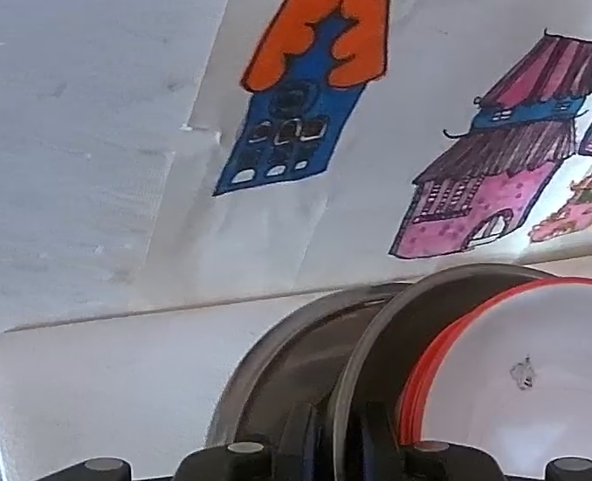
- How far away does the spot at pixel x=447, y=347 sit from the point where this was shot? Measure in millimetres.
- 151 mm.
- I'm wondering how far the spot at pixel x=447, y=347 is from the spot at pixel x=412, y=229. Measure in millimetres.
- 106 mm.
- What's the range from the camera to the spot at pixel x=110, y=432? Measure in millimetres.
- 183 mm.
